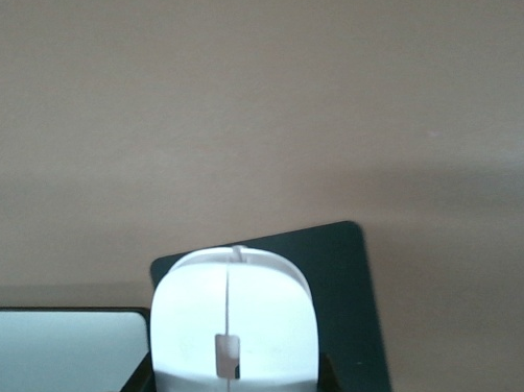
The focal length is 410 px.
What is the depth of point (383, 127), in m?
0.279
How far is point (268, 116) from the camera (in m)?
0.287
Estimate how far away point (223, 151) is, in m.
0.294
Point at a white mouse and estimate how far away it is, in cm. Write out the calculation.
Position in the image: (234, 342)
Edges: (152, 362), (317, 362)
Span in pixels = 317 - 152 = 165 px
Actual span ~ 5.3 cm
Depth = focal length * actual span / span in pixels = 410 * 5.3 / 165 = 13.2 cm
